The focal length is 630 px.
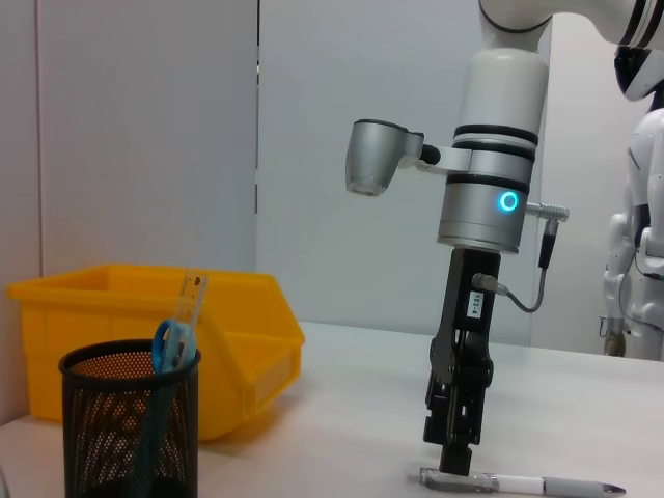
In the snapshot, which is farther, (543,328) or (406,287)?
(543,328)

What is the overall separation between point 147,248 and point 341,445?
0.333 meters

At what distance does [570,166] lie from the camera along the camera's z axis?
2.449 metres

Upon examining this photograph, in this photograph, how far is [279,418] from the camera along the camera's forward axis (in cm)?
56.4

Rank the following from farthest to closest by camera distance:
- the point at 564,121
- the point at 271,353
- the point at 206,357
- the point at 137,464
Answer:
the point at 564,121 → the point at 271,353 → the point at 206,357 → the point at 137,464

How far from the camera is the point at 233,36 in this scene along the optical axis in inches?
33.62

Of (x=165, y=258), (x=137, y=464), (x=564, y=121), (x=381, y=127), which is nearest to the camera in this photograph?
(x=137, y=464)

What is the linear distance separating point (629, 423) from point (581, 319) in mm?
2051

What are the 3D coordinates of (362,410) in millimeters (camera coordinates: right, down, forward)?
(35, 149, 590)

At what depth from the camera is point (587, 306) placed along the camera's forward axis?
2.480 metres

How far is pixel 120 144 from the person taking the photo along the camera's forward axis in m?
0.659

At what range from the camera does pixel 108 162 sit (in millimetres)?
644

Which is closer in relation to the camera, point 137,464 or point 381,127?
point 137,464

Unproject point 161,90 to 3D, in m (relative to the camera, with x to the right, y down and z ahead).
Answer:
(-0.184, -0.180, 0.717)

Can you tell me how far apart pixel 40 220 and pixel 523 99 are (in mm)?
417

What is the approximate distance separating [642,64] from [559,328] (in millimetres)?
1040

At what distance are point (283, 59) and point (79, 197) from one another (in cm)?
41.2

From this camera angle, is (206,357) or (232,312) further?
(232,312)

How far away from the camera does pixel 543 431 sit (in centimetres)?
55.7

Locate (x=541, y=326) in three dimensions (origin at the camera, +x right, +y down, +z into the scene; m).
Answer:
(0.869, 0.305, 2.557)

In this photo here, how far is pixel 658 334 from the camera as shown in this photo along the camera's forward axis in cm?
194.2

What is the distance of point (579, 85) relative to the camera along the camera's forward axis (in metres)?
2.406

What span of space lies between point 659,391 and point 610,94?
1.981m
